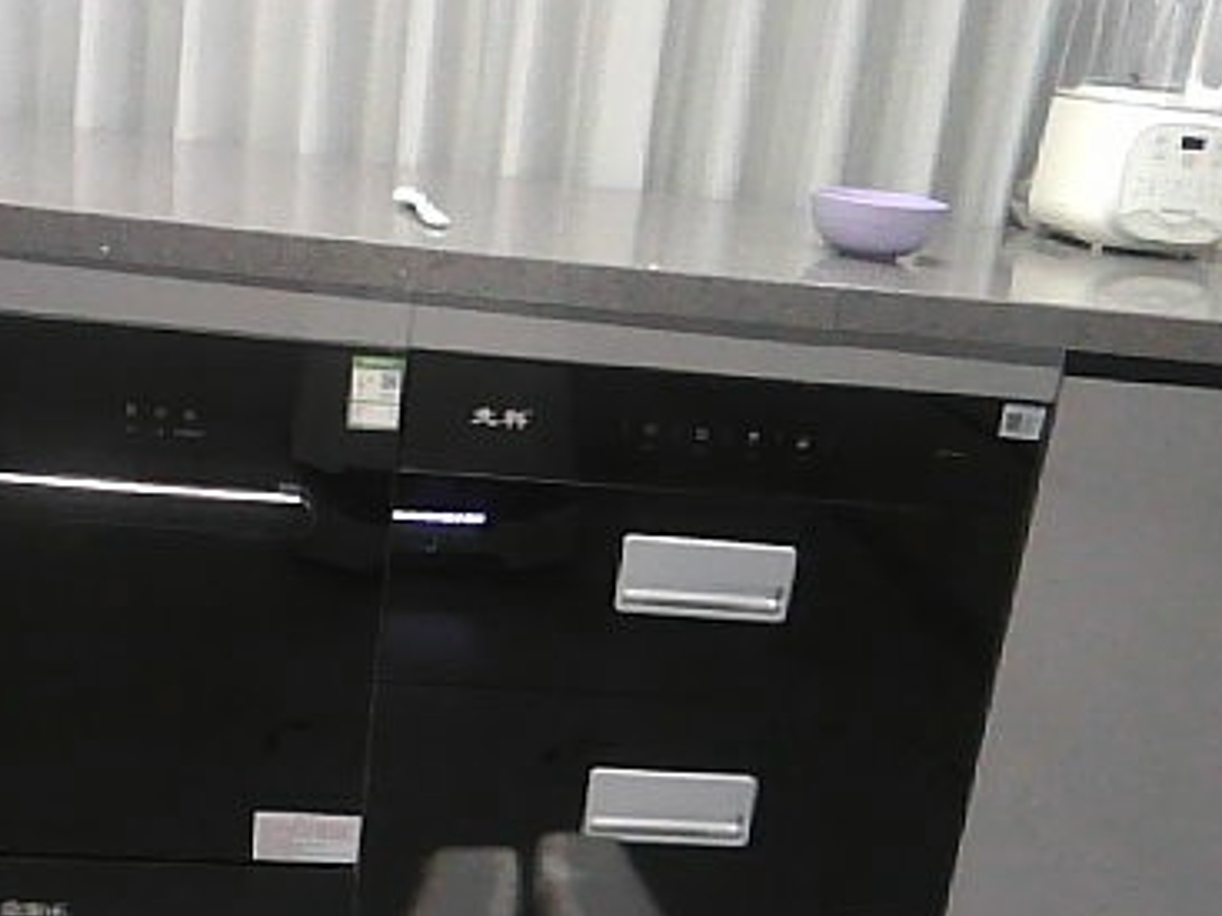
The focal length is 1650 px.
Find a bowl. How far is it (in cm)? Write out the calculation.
Position in the image: (860, 221)
Edge pixels: (815, 216), (931, 231)
Apparent span = √((931 - 815)² + (231 - 216)²) = 117 px
Real span ≈ 10.8 cm
Distance = focal length × real span / apparent span = 1650 × 10.8 / 117 = 152.3 cm
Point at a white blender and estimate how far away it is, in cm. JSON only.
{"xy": [1140, 158], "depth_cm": 182.1}
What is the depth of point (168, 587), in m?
1.434
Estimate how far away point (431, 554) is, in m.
1.456
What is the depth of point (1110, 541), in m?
1.519
